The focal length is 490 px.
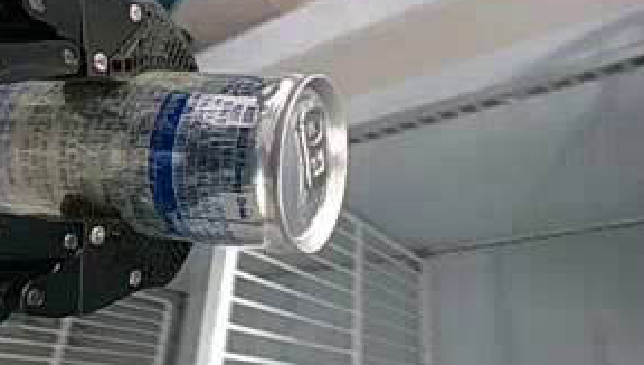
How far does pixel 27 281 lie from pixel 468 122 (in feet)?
0.89

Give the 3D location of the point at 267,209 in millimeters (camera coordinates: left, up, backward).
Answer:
(13, -6, -123)

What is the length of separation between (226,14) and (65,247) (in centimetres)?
129.0

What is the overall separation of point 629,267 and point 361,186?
0.30 m

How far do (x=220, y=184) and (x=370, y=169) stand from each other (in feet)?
0.90

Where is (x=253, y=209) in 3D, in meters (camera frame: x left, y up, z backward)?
(0.017, -0.006, -0.123)

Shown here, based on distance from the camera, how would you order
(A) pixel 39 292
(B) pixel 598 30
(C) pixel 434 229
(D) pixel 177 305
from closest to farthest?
(A) pixel 39 292 → (B) pixel 598 30 → (C) pixel 434 229 → (D) pixel 177 305

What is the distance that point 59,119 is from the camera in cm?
14.2

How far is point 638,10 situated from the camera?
22.3 cm

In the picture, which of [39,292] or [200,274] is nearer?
[39,292]

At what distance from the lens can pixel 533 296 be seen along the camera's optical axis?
53.4 cm

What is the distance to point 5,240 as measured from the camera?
10.5 cm

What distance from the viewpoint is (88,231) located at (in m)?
0.13

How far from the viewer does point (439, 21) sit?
24.3 cm

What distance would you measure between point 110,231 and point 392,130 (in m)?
0.23

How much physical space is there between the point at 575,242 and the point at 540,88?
0.997 ft

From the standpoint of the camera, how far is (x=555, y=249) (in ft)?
1.74

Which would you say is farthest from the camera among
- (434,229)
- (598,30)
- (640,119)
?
(434,229)

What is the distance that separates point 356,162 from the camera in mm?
380

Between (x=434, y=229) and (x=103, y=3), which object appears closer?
(x=103, y=3)

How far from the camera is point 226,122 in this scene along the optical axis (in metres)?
0.13

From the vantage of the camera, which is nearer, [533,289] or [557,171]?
[557,171]

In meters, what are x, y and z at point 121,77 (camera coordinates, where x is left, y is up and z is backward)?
(0.058, 0.031, -0.141)
